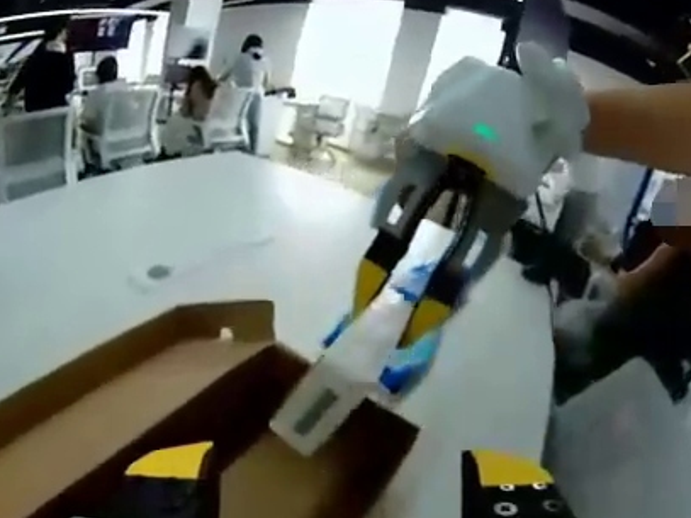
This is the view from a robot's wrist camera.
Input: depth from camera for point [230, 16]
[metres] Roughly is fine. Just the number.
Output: 5.13
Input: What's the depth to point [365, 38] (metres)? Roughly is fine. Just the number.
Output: 4.49
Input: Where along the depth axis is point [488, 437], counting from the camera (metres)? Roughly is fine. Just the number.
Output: 0.36
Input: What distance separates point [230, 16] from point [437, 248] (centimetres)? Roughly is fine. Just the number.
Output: 656
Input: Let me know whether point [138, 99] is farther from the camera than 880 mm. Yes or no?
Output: yes
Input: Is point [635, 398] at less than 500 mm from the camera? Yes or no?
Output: yes
